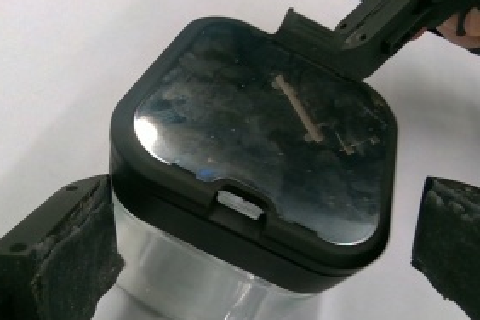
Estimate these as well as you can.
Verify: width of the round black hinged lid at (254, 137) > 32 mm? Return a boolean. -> true
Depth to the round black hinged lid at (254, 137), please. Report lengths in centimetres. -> The depth is 9.6 cm.
